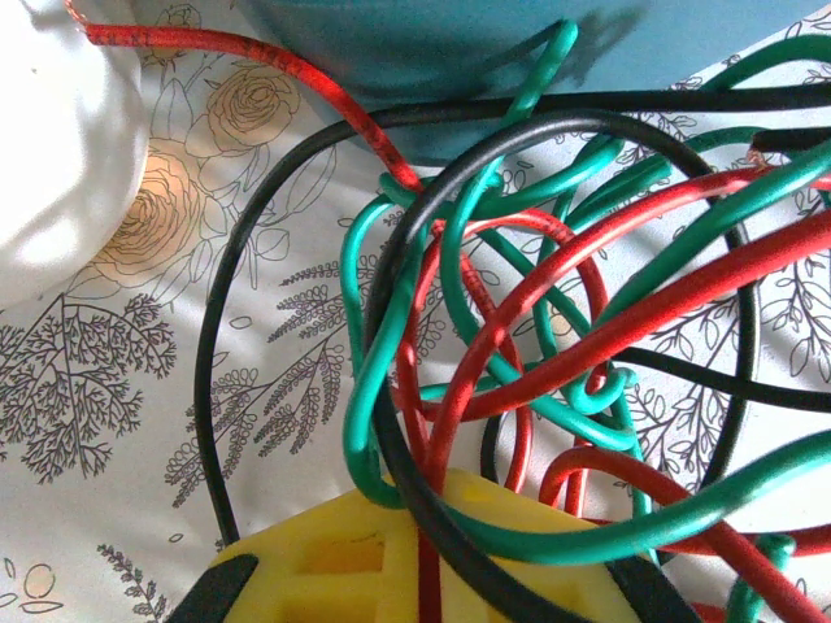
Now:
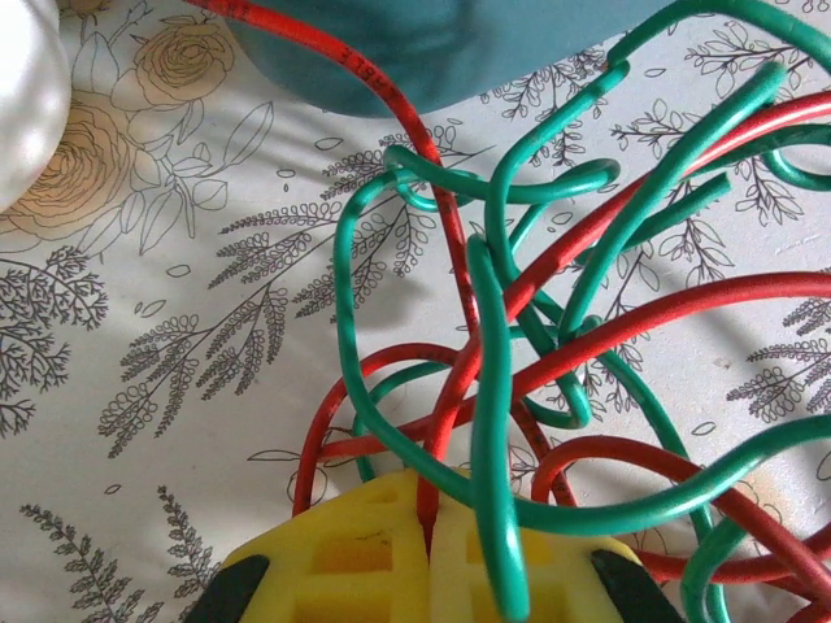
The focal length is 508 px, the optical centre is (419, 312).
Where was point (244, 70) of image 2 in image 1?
[309, 112]
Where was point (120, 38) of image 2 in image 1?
[195, 83]
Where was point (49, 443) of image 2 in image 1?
[123, 487]
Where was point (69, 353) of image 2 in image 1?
[141, 400]
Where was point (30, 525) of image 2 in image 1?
[105, 564]
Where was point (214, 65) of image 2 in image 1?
[281, 108]
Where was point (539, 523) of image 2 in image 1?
on the gripper
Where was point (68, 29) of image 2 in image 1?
[150, 76]
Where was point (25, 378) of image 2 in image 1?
[104, 422]
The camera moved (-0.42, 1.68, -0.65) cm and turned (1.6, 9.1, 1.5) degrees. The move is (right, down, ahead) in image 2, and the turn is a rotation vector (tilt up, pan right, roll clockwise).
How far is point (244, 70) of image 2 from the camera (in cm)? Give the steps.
Match in image 1: (309, 112)
Lens distortion: small
With the camera's turn undone = (309, 112) rotated by (-1.6, -9.1, -1.5) degrees = (217, 123)
Disparity in y = 123 - 70 = 53 px
Pixels from centre = 123 - 312 = -189 px
Depth = (focal length * move down - pixels from centre * move ahead) / disparity = (508 * 1.68 - (-189) * (-0.65)) / 53 = (853.44 - 122.85) / 53 = 730.59 / 53 = 13.8 cm
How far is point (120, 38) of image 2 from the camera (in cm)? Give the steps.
Match in image 1: (195, 83)
Lens distortion: small
With the camera's turn undone = (195, 83) rotated by (-1.6, -9.1, -1.5) degrees = (88, 88)
Disparity in y = 88 - 38 = 50 px
Pixels from centre = 88 - 312 = -224 px
Depth = (focal length * move down - pixels from centre * move ahead) / disparity = (508 * 1.68 - (-224) * (-0.65)) / 50 = (853.44 - 145.6) / 50 = 707.84 / 50 = 14.2 cm
